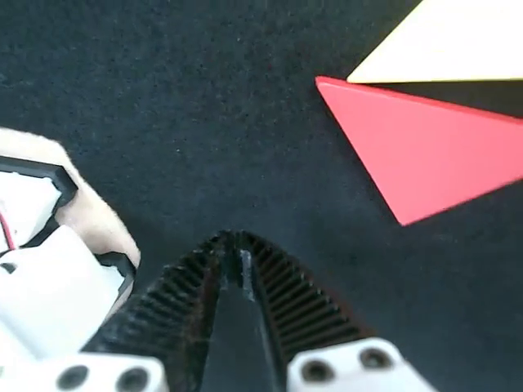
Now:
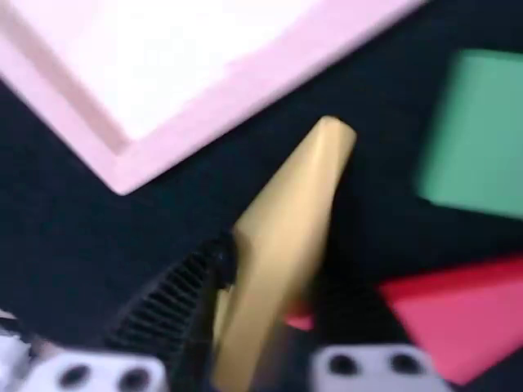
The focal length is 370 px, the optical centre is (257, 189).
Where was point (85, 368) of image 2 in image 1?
on the gripper
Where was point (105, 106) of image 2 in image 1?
out of view
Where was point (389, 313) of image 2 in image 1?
on the gripper
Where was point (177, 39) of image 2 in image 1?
out of view
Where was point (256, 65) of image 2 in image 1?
out of view
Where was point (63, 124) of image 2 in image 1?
out of view
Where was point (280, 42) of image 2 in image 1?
out of view
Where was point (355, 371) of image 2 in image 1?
on the gripper
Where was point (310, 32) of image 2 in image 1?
out of view
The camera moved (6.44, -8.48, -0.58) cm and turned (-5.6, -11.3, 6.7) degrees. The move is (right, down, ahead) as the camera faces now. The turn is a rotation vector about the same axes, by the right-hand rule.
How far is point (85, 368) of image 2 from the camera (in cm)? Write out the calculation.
Same point in image 1: it moves with the camera, so can't triangulate
Depth by eye: about 7.3 cm
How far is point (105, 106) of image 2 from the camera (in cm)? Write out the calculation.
Same point in image 1: out of view, so can't triangulate
Depth by eye: about 10.3 cm
